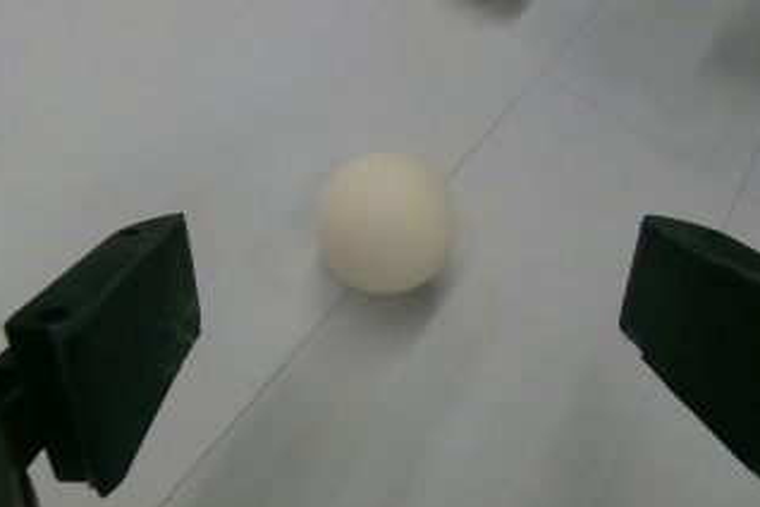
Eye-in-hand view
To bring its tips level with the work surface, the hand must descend 2 inches.
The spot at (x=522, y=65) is 0 inches above the work surface.
